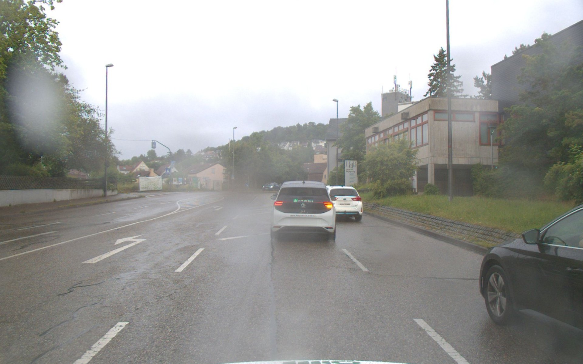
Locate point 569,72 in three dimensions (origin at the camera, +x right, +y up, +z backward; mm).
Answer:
(12943, 4833, -23254)

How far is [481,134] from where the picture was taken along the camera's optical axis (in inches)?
1512

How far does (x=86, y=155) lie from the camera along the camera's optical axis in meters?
36.9

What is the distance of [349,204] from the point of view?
19891 millimetres

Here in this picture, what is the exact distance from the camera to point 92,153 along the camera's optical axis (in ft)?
124

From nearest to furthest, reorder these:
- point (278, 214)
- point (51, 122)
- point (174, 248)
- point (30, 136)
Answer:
point (174, 248) < point (278, 214) < point (51, 122) < point (30, 136)

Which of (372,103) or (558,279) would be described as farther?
(372,103)

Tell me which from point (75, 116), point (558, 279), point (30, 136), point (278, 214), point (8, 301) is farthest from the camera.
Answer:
point (75, 116)

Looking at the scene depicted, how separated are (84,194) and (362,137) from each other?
98.4ft

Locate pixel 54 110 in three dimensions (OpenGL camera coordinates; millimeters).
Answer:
(-14658, 3968, -29749)

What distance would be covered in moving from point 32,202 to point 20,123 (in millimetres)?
4688

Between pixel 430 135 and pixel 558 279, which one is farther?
pixel 430 135

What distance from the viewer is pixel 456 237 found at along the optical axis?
13483mm

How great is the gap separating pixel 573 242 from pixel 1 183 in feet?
89.4

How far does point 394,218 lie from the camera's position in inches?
803

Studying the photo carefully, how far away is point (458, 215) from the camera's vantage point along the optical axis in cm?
1556

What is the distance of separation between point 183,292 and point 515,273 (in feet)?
13.9

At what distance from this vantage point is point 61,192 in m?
32.1

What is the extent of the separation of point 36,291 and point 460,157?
3534cm

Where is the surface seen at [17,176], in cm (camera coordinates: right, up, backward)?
(-1704, 14, -2995)

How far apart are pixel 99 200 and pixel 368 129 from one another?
28632 mm

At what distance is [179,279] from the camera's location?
25.2 ft
